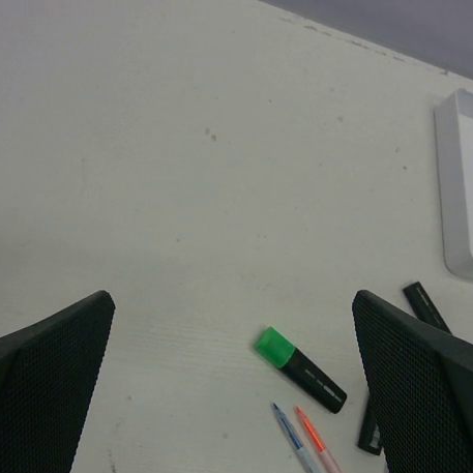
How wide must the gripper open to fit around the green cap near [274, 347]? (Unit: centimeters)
3.5 cm.

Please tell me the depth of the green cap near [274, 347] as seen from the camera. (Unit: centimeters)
38.5 cm.

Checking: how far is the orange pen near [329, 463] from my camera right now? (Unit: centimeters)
37.6 cm.

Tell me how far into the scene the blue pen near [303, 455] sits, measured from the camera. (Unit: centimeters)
37.1 cm.

